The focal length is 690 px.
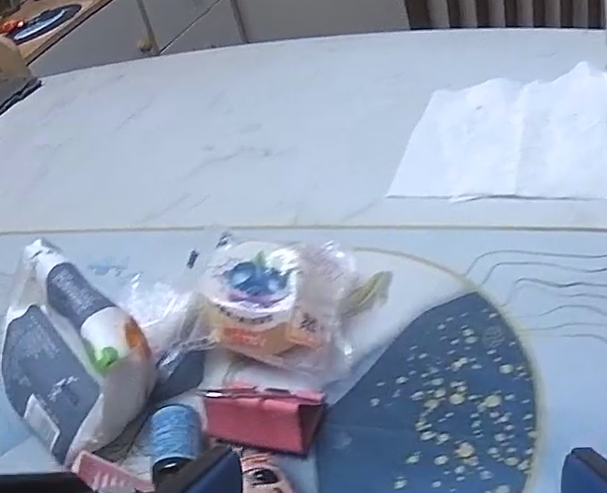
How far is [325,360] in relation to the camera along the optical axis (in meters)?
0.33

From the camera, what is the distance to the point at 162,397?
1.180 ft

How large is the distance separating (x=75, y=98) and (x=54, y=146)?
11.5 centimetres

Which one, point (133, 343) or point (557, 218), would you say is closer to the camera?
point (133, 343)

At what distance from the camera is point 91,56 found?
98.7 centimetres

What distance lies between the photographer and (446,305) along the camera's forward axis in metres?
0.36

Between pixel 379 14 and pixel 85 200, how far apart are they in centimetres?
91.5

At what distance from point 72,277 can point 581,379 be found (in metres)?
0.26

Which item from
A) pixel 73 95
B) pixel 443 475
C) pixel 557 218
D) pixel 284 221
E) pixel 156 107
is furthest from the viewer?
pixel 73 95

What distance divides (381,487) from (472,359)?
0.08 meters

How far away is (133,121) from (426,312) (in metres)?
0.40

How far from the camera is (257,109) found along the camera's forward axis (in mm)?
594

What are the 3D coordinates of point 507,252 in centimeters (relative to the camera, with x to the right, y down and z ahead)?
(11.4, 0.3, 37.8)

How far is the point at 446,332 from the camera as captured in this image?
1.123ft

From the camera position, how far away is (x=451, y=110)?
50.3 cm

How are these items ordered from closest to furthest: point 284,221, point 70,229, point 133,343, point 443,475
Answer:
point 443,475 → point 133,343 → point 284,221 → point 70,229

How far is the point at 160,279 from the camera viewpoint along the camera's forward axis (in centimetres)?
44.1

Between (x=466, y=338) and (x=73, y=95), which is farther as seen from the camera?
(x=73, y=95)

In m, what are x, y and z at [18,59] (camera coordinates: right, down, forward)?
(-0.387, -0.252, 0.856)

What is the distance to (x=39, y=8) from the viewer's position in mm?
1090

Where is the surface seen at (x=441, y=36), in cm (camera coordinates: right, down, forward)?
(12.5, -19.9, 62.5)

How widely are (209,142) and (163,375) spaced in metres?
0.25

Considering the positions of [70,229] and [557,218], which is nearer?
[557,218]
